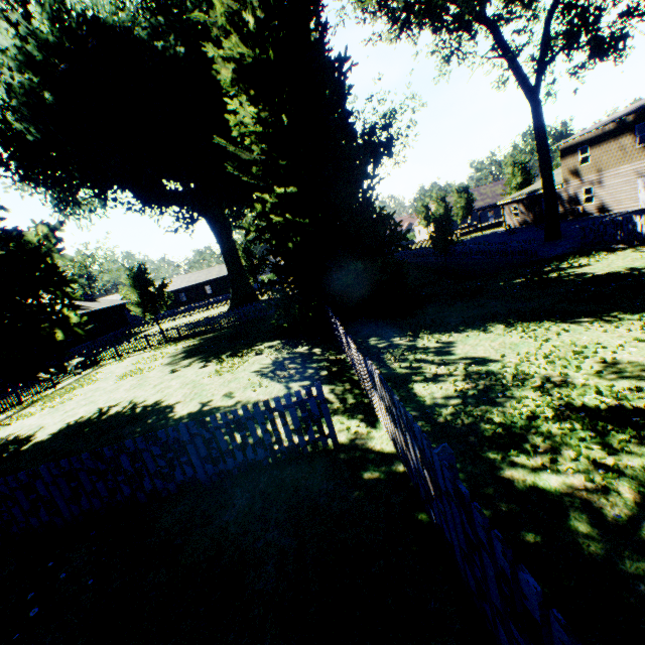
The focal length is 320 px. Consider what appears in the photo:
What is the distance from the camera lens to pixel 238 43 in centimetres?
1205

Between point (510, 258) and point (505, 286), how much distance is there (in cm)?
658

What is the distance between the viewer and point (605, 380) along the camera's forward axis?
5727 mm

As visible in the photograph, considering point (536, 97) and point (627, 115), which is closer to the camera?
point (536, 97)

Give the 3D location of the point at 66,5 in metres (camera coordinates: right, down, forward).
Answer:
(-15.41, -19.04, 19.38)

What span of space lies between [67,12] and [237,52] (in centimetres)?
1721

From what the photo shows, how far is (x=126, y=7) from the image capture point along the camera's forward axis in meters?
31.1

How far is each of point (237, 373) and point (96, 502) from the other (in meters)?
6.82

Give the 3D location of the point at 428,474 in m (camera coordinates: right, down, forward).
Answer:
(1.09, 1.56, 3.32)

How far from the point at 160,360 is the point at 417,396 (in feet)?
57.3

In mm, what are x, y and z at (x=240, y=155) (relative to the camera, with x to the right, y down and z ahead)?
(-3468, -7043, 13617)

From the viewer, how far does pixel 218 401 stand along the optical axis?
33.1ft

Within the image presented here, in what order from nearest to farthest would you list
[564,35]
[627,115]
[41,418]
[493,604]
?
[493,604]
[41,418]
[564,35]
[627,115]

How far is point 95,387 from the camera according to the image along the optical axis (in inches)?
683

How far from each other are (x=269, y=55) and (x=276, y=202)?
4782 millimetres

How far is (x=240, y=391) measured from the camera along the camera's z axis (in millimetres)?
10414

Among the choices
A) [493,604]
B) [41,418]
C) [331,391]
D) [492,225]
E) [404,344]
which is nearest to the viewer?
[493,604]

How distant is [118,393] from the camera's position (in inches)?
576

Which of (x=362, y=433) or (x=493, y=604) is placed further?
(x=362, y=433)

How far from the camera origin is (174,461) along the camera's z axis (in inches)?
228

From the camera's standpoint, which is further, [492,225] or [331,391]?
[492,225]

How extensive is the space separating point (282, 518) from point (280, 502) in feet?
1.13

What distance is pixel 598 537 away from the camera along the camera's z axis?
10.8ft
